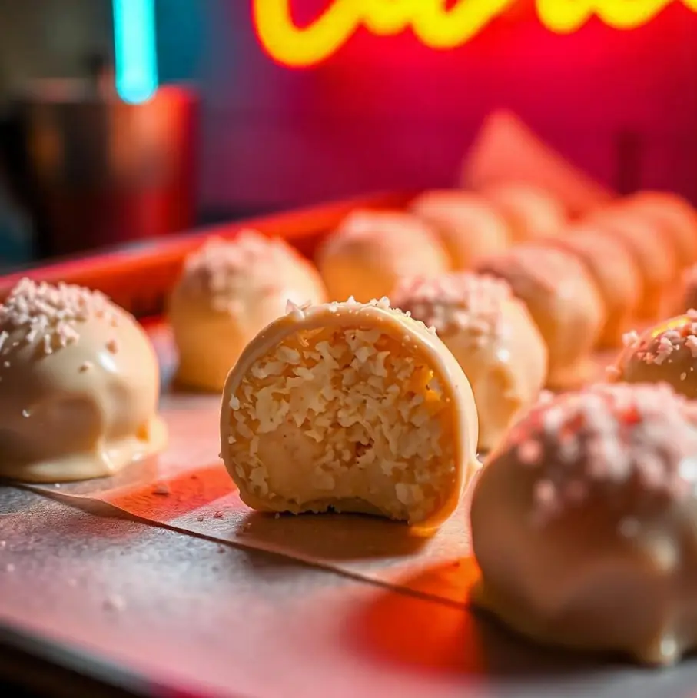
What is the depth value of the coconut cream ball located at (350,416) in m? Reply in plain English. It's roughly 0.240 meters from the lens.
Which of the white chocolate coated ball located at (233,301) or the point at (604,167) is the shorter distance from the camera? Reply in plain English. The white chocolate coated ball located at (233,301) is in front.
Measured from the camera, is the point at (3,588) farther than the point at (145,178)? No
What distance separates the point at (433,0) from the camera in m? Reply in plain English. The camera is 0.351 meters from the point at (433,0).
